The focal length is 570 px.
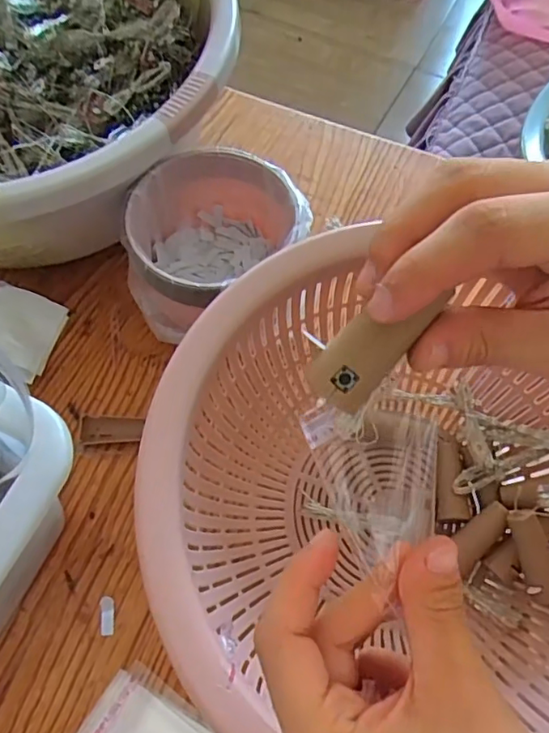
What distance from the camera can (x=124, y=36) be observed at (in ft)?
1.249

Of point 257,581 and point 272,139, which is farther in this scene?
point 272,139

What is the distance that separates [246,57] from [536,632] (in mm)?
1351

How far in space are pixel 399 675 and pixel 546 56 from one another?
74.3 centimetres

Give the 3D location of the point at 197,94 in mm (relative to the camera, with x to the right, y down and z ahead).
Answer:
(-48, -170, 355)

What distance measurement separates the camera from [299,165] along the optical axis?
0.504 m

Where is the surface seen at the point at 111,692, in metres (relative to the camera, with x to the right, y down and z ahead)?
(-0.094, 0.187, 0.325)

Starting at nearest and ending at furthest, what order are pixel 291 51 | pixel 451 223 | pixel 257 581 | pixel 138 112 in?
pixel 451 223 < pixel 257 581 < pixel 138 112 < pixel 291 51

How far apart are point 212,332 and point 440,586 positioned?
0.169 m

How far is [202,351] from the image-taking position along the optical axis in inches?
11.45

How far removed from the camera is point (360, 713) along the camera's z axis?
0.162 metres

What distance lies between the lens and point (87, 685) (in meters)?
0.328

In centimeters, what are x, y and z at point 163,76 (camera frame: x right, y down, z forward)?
(-7.9, -20.4, 40.0)

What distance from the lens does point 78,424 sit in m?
0.389

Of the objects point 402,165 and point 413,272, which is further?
point 402,165

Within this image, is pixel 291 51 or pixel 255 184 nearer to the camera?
pixel 255 184

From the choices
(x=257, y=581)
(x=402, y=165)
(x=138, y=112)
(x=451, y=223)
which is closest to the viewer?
(x=451, y=223)

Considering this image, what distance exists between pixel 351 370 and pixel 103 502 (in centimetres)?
25.9

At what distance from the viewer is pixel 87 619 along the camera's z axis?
1.123 ft

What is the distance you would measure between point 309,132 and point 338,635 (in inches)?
17.76

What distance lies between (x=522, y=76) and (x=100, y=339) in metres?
0.594

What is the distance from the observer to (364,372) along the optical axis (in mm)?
171

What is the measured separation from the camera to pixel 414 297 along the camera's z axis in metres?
0.154
